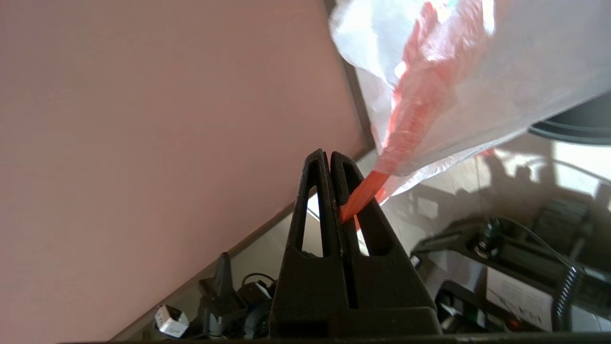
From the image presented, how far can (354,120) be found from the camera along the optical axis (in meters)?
0.857

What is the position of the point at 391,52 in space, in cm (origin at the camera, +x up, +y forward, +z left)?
(20.5, 51.9, -14.3)

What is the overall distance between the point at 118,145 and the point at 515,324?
75.0cm

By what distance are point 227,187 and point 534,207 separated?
66.8 cm

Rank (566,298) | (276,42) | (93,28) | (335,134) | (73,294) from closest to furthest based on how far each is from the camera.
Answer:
1. (566,298)
2. (93,28)
3. (73,294)
4. (276,42)
5. (335,134)

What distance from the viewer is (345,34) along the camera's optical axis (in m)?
0.561

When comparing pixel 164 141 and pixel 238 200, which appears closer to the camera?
pixel 164 141

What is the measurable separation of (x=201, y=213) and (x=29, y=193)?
0.285 m

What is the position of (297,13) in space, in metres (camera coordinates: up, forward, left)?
(0.365, 0.698, 0.021)

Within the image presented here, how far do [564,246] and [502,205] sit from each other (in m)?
0.201

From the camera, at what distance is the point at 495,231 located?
527 mm

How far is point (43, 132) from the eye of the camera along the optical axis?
0.479 meters

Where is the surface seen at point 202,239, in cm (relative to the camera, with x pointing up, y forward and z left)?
(-14.6, 68.1, 23.3)

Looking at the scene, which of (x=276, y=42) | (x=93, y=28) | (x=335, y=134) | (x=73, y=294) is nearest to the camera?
(x=93, y=28)

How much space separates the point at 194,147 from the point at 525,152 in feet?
2.184

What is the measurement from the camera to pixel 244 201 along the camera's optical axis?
0.728 metres

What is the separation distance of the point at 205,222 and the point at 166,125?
225mm

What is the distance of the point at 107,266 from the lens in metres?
0.580

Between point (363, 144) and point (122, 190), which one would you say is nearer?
point (122, 190)

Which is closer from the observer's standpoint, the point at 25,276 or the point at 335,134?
the point at 25,276

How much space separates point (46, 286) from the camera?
1.738ft

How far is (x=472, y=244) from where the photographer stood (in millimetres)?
560

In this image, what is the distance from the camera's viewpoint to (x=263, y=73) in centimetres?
67.8
